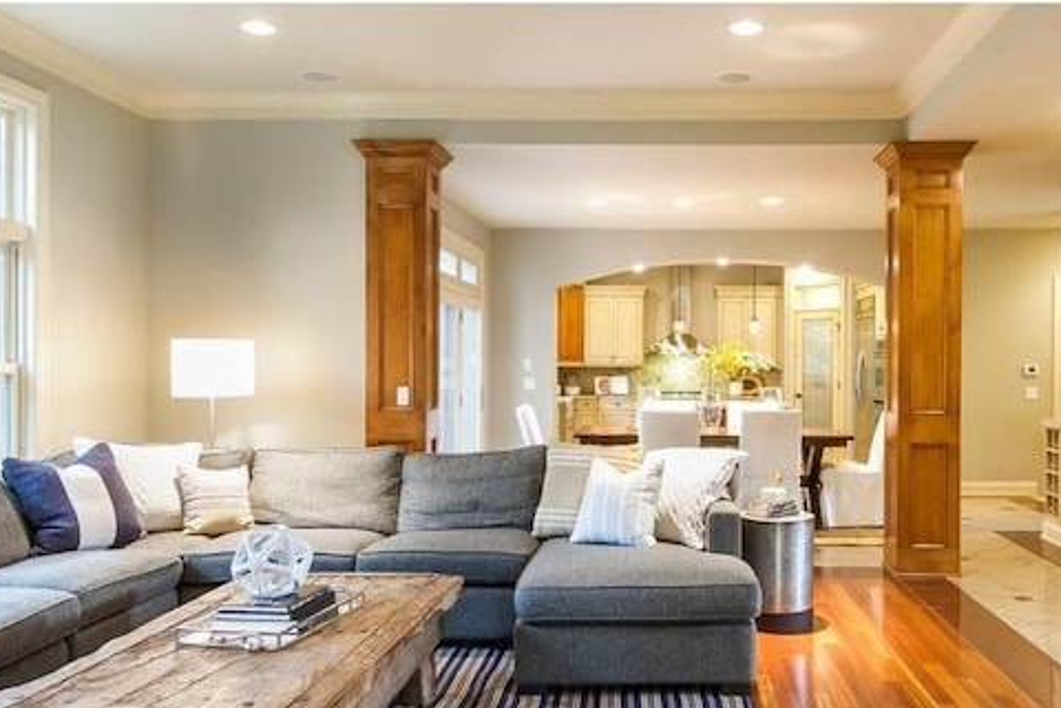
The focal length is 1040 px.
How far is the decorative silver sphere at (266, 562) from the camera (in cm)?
301.0
